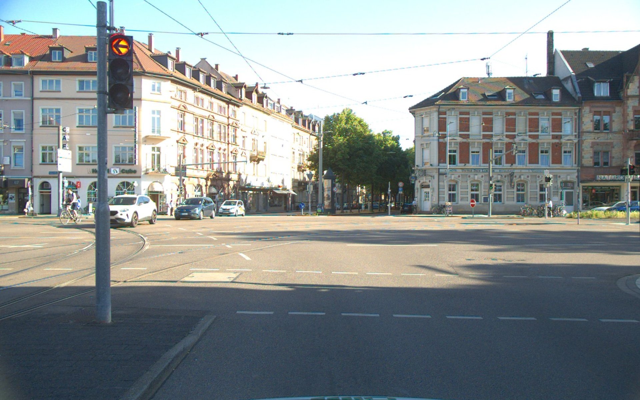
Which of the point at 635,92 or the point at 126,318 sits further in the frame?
the point at 635,92

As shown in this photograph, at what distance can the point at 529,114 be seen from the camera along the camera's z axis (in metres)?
58.1

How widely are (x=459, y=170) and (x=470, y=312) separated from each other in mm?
52134

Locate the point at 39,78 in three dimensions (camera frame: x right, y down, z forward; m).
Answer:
(-30.29, -11.98, 57.02)

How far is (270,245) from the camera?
16187 millimetres

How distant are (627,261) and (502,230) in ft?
34.3

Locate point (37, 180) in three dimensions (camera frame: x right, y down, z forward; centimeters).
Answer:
(-3041, -165, 5692)

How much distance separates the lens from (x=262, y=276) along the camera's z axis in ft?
32.5

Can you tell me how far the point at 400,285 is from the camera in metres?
9.27

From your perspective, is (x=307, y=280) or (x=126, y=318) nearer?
(x=126, y=318)

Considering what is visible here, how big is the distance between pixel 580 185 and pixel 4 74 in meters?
62.2

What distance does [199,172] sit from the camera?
65.6 meters

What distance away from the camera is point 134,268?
35.2ft

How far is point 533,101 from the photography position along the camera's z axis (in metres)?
58.1

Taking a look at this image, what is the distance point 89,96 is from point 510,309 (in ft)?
190

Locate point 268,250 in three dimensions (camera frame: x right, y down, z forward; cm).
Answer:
(-156, 139, 1470)

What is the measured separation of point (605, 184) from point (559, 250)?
160ft

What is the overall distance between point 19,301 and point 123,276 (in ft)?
7.57

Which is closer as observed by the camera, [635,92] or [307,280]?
[307,280]

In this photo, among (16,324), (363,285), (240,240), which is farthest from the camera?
(240,240)

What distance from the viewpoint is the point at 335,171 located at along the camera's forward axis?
70.4m

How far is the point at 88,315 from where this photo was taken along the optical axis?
6548 mm

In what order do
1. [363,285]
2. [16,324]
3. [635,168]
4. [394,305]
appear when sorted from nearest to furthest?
[16,324], [394,305], [363,285], [635,168]
